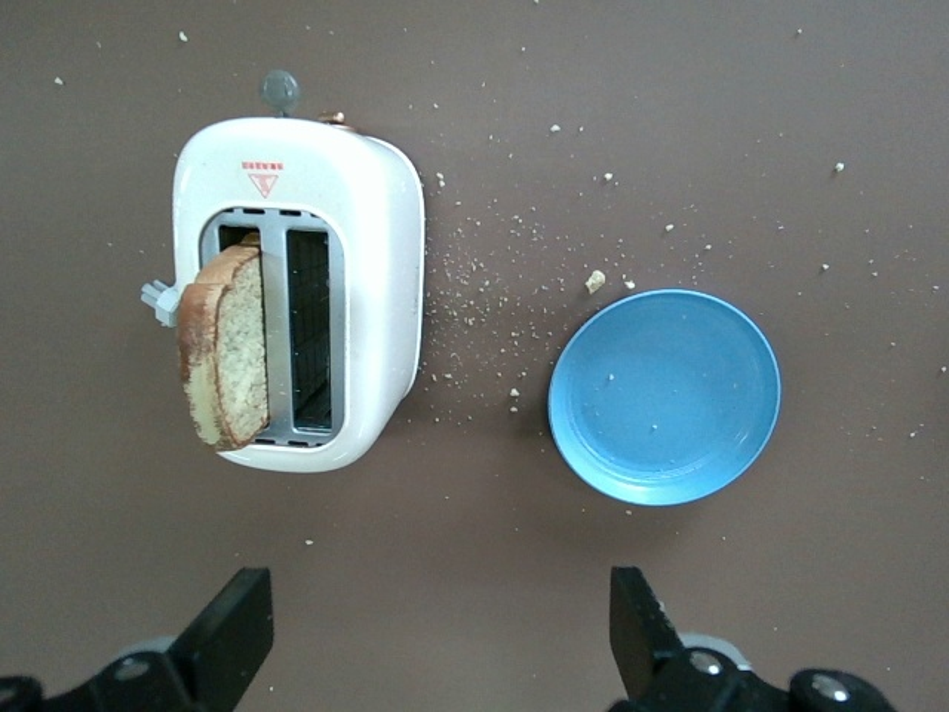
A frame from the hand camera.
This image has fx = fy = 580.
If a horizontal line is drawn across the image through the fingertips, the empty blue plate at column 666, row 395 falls above it.
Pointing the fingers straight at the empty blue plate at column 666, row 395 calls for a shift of 6.9 in right and 0.1 in up.
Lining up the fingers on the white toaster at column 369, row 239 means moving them 2.1 in left and 4.7 in up.
